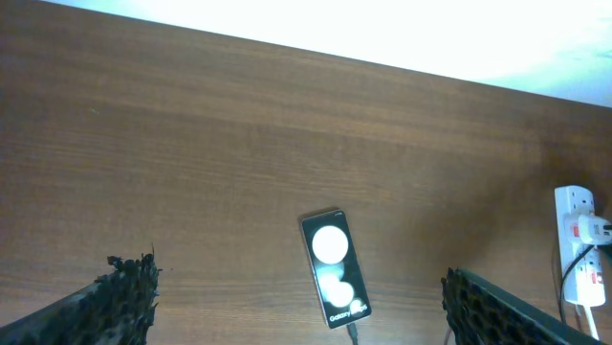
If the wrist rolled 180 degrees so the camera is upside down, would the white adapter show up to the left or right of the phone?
left

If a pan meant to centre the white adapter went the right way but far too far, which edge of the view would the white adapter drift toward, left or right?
left

